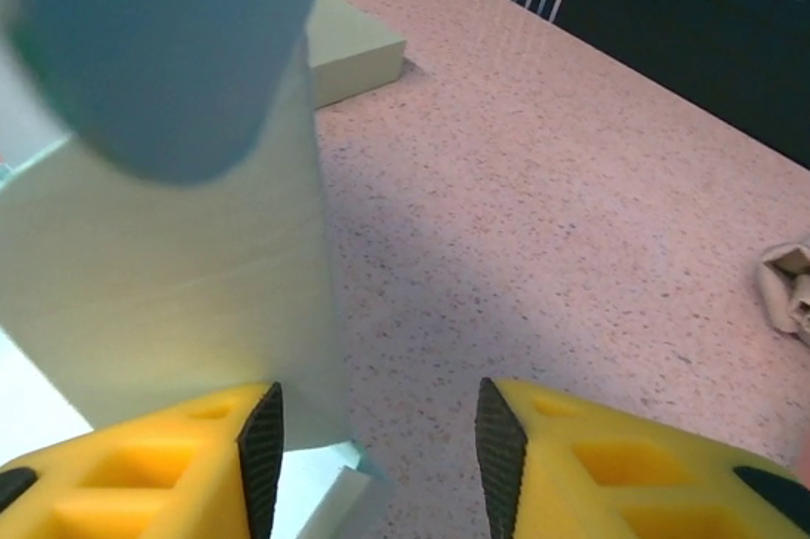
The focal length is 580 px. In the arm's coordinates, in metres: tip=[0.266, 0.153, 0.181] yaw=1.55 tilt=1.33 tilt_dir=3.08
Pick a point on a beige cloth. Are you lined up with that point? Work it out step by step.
Beige cloth: at (800, 274)
Spot straight below the gripper: (350, 502)
Offset right in the image ≈ 0.270 m
Offset up in the image ≈ 0.176 m
Image right, in the arm's axes = (cos(yaw), sin(yaw)) = (cos(1.55), sin(1.55)) = (0.021, 1.000)
Image up, in the arm's axes = (-sin(yaw), cos(yaw)) = (-1.000, 0.021)
Move = offset right × image right + offset up × image up = 0.270 × (0.021, 1.000) + 0.176 × (-1.000, 0.021) = (-0.170, 0.274) m
Goal = tip + move = (0.266, 0.153) + (-0.170, 0.274) = (0.096, 0.427) m
Distance to move = √((-0.170)² + 0.274²) = 0.322 m
Lined up (within 0.02 m)? 0.322 ≥ 0.02, so no
